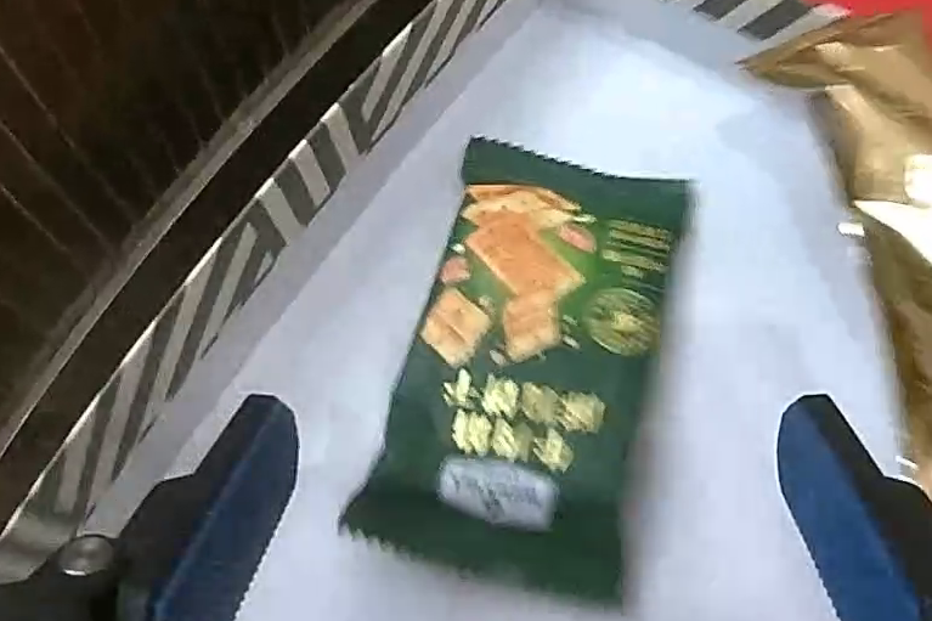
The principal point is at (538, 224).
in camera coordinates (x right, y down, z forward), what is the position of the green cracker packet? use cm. (-0.6, 4.7, 13.0)
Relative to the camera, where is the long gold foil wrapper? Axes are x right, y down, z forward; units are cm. (6.8, -1.0, 12.3)
